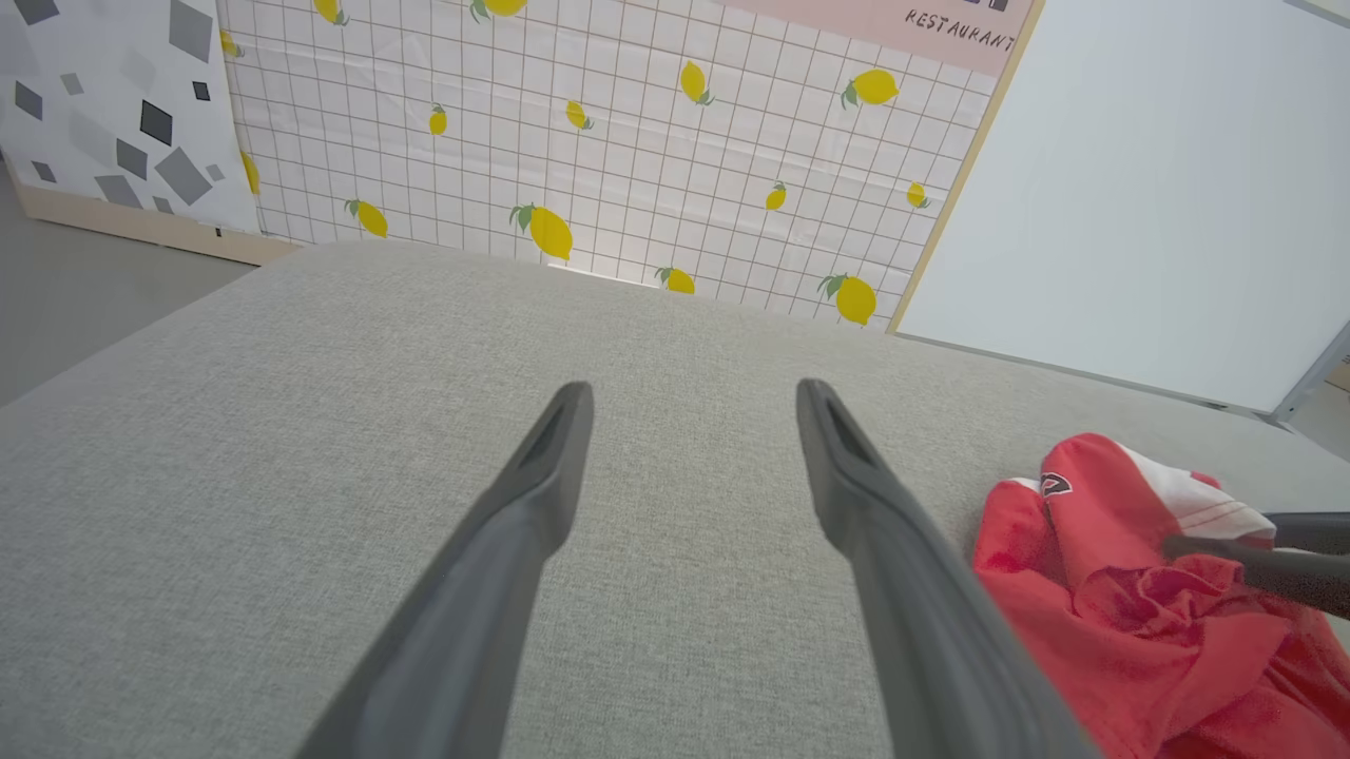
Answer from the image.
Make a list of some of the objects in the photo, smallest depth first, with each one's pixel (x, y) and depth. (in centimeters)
- lemon print backdrop: [784, 160], 85.2 cm
- white board: [1157, 195], 95.9 cm

